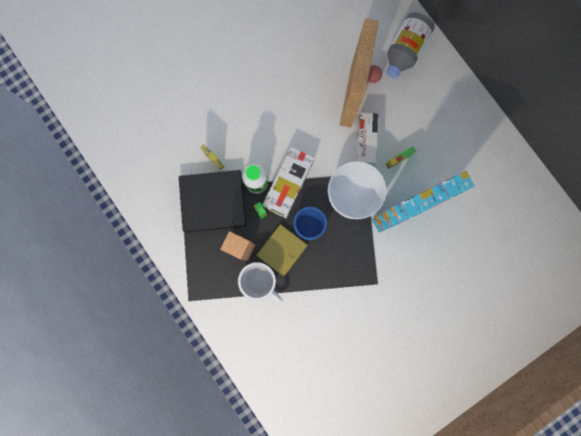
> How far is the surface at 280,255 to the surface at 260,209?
4.5 inches
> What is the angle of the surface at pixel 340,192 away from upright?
90°
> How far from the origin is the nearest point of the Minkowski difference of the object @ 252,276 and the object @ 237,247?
0.5 inches
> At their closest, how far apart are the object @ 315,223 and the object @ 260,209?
2.4 inches
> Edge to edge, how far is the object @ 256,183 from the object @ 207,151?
2.3 inches
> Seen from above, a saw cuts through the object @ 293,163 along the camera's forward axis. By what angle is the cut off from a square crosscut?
65°
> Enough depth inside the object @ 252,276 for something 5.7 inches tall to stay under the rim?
no
